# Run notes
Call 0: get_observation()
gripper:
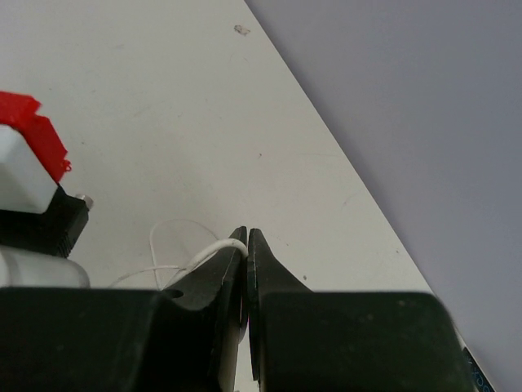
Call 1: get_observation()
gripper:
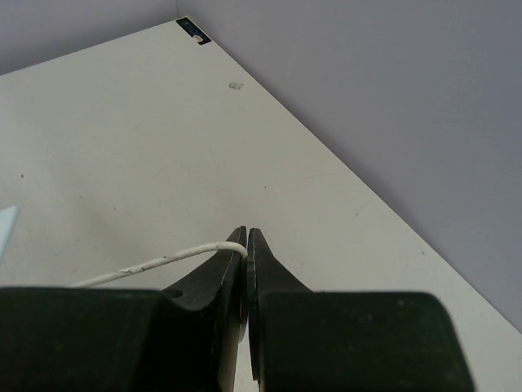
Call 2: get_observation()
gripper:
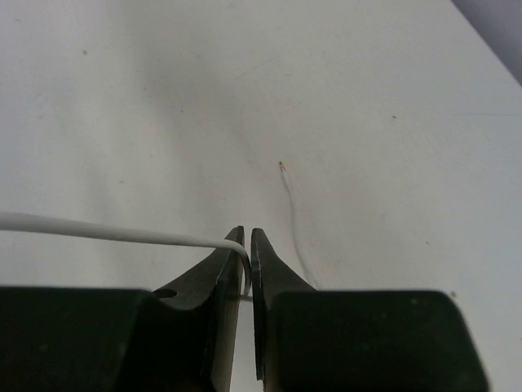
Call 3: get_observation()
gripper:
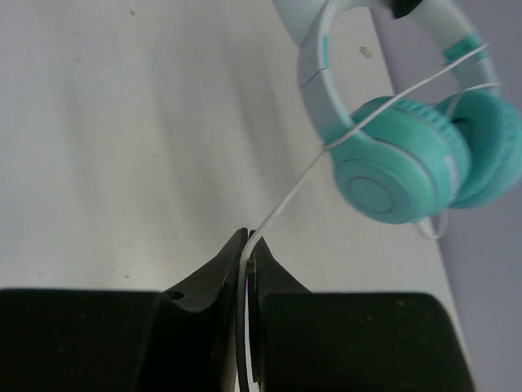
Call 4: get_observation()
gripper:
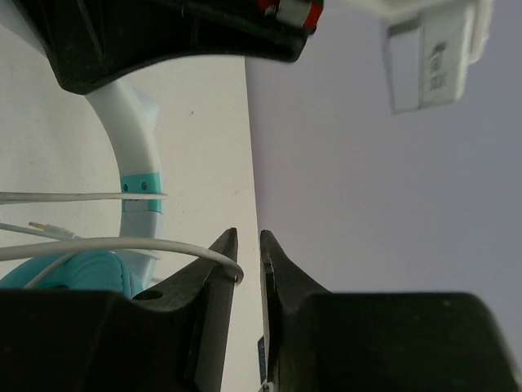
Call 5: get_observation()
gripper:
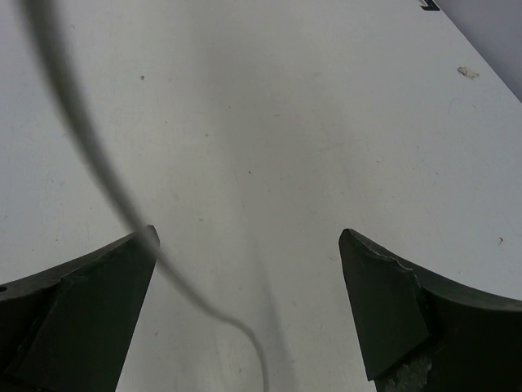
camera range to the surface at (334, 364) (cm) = 23.4
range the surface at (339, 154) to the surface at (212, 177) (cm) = 13.7
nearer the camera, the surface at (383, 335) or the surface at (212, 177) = surface at (383, 335)
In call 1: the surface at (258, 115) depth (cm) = 67.2
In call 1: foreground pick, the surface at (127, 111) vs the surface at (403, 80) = surface at (403, 80)
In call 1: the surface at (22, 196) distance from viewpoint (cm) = 51.3
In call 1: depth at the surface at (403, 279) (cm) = 53.5
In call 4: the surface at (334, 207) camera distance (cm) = 60.0
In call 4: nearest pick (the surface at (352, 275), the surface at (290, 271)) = surface at (290, 271)
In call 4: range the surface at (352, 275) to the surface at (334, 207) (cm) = 13.4
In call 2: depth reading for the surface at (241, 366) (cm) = 30.5
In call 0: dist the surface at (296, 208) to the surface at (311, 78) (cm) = 26.7
